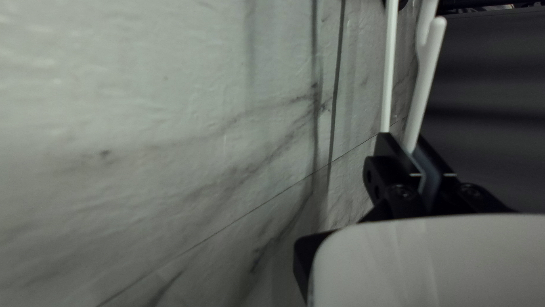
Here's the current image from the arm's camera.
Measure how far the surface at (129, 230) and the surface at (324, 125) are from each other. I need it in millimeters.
Just about 131 mm.

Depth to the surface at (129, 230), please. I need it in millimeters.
That's 79 mm.

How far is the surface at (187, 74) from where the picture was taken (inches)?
About 3.5 in.

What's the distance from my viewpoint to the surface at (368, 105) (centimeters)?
That's 26.2 cm.

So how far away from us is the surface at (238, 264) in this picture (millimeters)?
It's 127 mm away.

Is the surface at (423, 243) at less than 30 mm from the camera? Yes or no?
no

